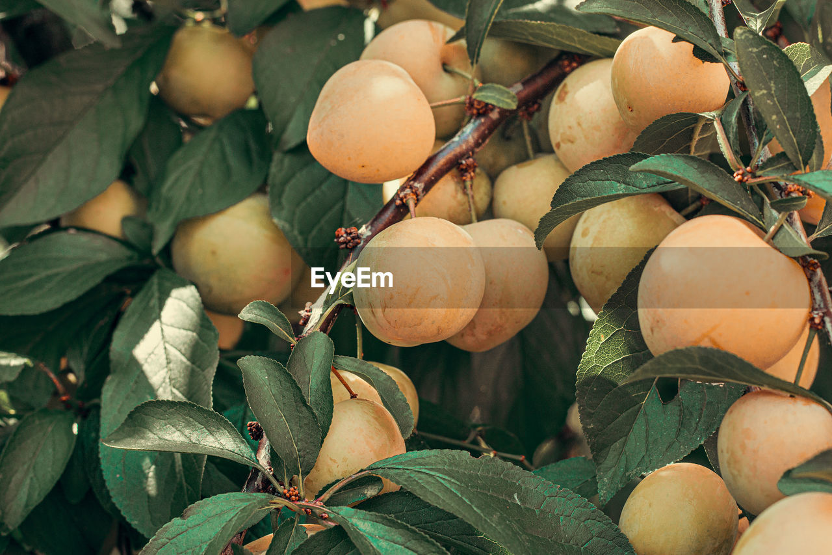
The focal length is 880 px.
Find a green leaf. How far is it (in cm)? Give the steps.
Pixel: (157, 371)
Edge pixels: (145, 534), (169, 272)
Apparent span = sqrt((169 - 145)**2 + (534 - 272)**2) = 263 px
Actual span ~ 8.3 cm
Depth = focal length * actual span / apparent span = 880 * 8.3 / 263 = 27.8 cm
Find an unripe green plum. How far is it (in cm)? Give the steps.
Pixel: (721, 291)
Edge pixels: (641, 275), (808, 310)
Apparent span = sqrt((808 - 641)**2 + (310 - 275)**2) = 171 px
Actual span ~ 3.8 cm
Depth = focal length * actual span / apparent span = 880 * 3.8 / 171 = 19.6 cm
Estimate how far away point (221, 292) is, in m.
0.326
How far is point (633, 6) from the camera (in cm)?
21.6
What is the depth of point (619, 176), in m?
0.219
